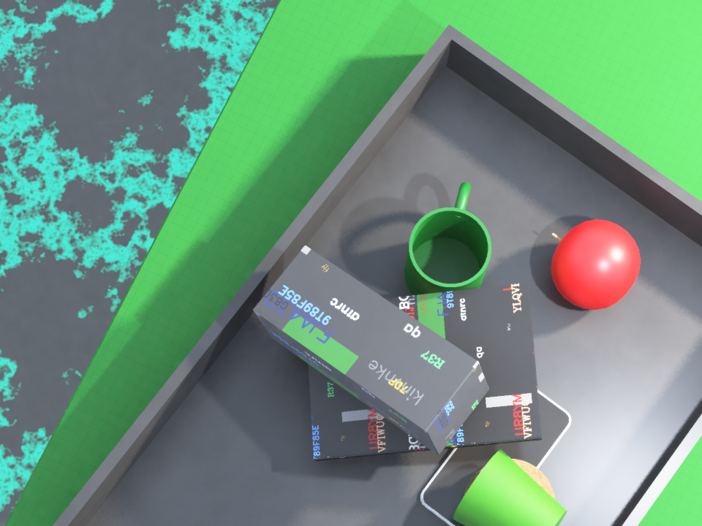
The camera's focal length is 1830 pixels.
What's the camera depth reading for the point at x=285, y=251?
1.63 meters or so.
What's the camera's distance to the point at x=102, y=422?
1.66 meters, roughly.
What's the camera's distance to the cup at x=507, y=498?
About 1.55 meters from the camera.
